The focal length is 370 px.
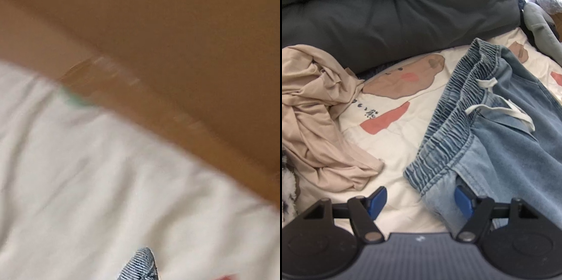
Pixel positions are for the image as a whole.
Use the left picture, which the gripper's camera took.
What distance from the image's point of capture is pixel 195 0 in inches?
10.00

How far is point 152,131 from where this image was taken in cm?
31.4

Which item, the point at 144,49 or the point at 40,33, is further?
the point at 40,33

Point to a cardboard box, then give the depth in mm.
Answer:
(246, 33), 234 mm

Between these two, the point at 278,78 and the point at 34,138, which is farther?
the point at 34,138

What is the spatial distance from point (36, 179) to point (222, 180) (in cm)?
13.4

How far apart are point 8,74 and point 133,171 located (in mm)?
165

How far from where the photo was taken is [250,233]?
0.750 feet

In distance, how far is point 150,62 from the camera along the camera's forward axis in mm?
330

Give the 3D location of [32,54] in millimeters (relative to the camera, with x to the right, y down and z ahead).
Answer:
(-114, -95, 385)

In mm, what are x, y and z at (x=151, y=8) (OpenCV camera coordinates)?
(9, -109, 295)

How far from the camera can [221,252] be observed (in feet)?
0.724

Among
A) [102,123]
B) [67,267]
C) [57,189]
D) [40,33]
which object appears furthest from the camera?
[40,33]

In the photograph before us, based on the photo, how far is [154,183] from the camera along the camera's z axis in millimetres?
258

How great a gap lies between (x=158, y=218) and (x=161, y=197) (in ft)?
0.056

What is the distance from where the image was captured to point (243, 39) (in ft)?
0.784

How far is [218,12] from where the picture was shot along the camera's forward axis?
0.797 feet

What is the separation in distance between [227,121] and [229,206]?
76 mm
